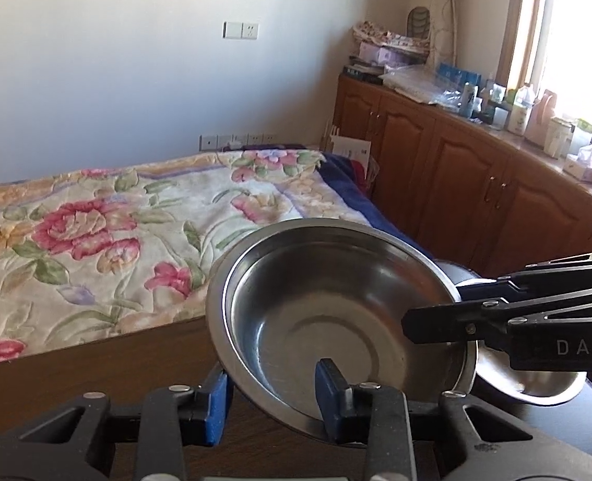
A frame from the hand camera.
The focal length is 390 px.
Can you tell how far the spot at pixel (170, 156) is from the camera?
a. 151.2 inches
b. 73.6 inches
b
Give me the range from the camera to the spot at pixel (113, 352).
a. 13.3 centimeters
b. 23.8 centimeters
b
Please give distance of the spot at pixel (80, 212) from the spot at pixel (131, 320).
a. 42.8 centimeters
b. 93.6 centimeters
a
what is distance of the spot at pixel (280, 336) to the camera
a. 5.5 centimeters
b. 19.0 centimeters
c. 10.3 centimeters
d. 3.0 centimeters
b
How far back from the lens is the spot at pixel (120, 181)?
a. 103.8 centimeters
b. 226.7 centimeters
a
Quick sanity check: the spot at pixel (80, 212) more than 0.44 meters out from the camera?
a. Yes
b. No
a
